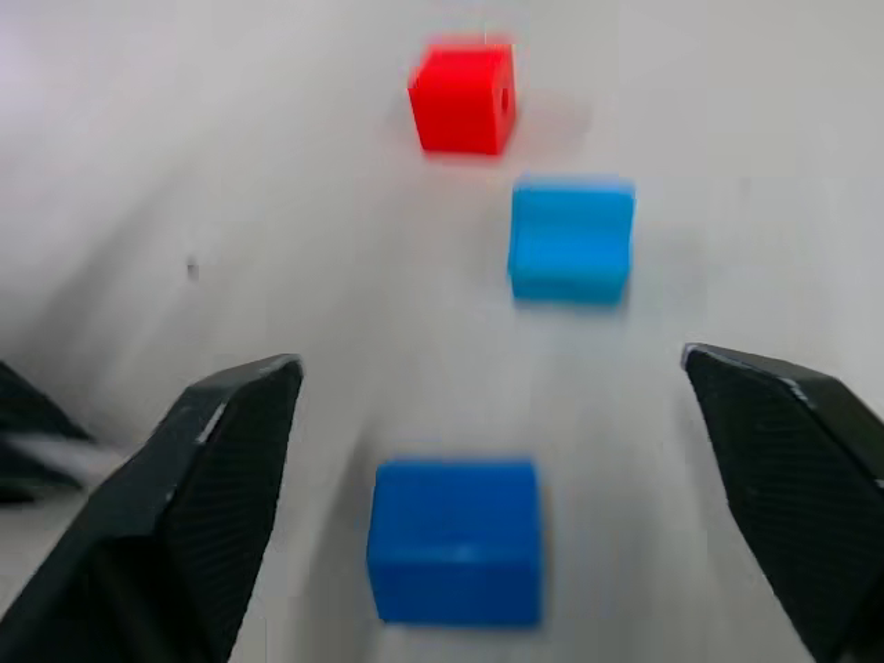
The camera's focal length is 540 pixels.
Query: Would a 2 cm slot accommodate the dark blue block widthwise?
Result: no
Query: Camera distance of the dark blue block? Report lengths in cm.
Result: 9.4 cm
